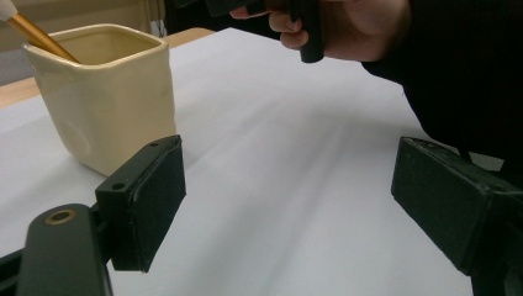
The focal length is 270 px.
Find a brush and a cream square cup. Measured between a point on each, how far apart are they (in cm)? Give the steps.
Brush: pixel (15, 20), depth: about 18.8 cm
Cream square cup: pixel (107, 96), depth: about 19.3 cm
Gap across the image: about 8.1 cm
Depth gap = 19.3 - 18.8 = 0.5 cm
Distance = sqrt(gap across the image^2 + depth gap^2) = sqrt(8.1^2 + 0.5^2) = 8.1 cm
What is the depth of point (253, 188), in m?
0.262
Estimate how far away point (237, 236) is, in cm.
22.0
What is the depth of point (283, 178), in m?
0.277
